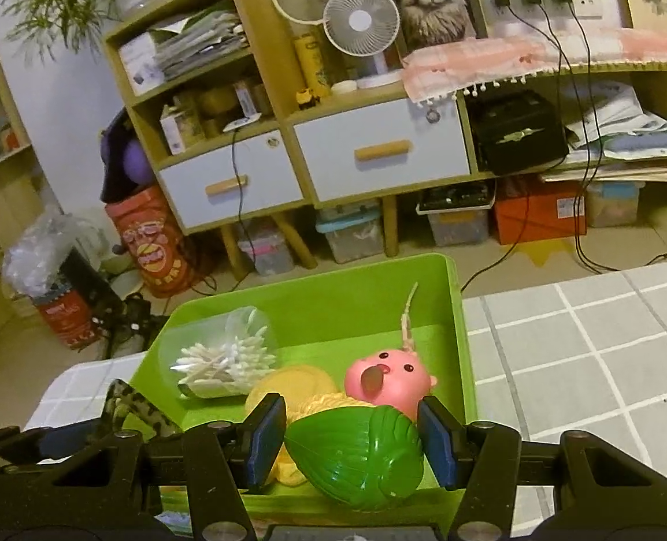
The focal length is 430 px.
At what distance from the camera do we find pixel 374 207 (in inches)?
41.44

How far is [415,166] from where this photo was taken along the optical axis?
3.023ft

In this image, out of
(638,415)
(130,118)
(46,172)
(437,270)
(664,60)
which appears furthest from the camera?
(46,172)

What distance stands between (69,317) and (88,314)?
6.7cm

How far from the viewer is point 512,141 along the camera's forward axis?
2.596 ft

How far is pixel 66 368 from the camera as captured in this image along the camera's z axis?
1.178 m

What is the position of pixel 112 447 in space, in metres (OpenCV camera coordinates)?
(-0.048, 0.037, 0.078)

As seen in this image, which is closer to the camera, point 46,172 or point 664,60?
point 664,60

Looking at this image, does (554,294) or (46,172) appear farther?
(46,172)

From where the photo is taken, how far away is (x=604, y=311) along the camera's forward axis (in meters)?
0.299

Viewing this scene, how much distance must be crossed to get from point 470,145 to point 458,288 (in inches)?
26.76

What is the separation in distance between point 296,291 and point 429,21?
94.5 centimetres

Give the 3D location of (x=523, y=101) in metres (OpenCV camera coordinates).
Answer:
(0.410, -0.381, 0.833)

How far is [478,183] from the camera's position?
0.953 meters

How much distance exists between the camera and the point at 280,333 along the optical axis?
37.7 cm

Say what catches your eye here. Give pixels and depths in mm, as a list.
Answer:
- grey grid-patterned cloth (616, 355): 258 mm
- toy corn cob (356, 453): 117 mm

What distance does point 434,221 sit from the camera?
1020mm

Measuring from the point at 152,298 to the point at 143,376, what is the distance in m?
1.049
